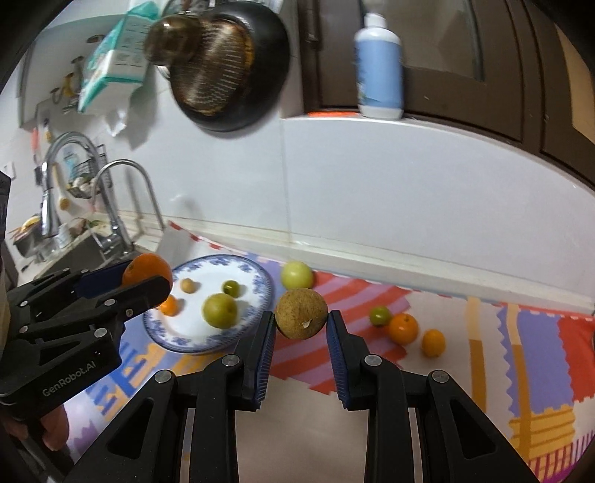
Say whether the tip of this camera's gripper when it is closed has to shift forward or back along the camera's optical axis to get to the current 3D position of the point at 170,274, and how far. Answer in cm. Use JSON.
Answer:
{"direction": "forward", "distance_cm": 2.0}

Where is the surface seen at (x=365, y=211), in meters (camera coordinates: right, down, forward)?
(0.090, -0.061, 0.307)

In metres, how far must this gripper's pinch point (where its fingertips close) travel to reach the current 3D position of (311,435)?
0.149

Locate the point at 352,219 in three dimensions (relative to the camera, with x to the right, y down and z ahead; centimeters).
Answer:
(7.4, -5.2, 32.3)

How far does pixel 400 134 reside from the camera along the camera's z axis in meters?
0.229

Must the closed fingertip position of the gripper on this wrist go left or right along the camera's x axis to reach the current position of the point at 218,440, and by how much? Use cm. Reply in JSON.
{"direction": "left", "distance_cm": 2.2}

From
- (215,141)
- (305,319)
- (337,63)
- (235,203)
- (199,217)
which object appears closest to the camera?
(305,319)

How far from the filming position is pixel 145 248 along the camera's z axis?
0.506 meters

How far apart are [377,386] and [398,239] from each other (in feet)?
0.922

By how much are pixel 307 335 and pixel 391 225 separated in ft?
0.792

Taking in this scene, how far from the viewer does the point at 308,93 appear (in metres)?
0.295

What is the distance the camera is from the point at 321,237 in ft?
1.190

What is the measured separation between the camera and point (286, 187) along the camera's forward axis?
33.4 centimetres

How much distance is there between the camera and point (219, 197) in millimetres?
398

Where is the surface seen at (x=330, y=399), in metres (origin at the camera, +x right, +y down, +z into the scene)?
(0.032, 0.153, 0.209)

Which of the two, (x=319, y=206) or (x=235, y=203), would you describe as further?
(x=235, y=203)

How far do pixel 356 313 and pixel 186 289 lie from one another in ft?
0.884

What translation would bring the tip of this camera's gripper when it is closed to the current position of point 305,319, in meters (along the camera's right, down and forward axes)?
(0.001, -0.005, -0.020)

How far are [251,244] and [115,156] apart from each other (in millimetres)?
546

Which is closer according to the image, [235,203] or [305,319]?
[305,319]

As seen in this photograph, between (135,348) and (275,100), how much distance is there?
40.3 cm

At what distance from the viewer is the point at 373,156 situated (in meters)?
0.260

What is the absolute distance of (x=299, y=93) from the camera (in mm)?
291

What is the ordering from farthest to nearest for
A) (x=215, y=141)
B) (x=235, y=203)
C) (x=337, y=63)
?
(x=235, y=203)
(x=215, y=141)
(x=337, y=63)

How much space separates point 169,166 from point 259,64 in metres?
0.307

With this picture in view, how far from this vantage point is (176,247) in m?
0.393

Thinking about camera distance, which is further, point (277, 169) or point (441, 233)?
point (277, 169)
